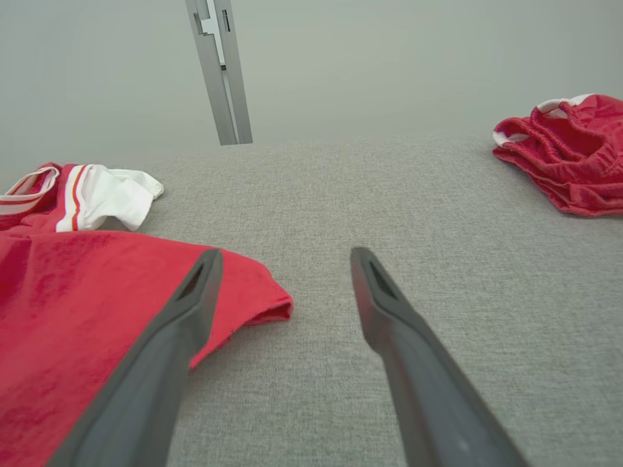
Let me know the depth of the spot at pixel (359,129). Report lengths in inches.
27.5 in
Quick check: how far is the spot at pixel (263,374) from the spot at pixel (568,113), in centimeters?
31.3 cm
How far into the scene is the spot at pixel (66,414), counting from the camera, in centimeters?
14.5 cm
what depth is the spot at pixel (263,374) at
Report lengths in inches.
6.4 in
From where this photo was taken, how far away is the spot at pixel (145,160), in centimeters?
37.9 cm
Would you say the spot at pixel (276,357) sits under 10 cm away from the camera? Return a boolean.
false
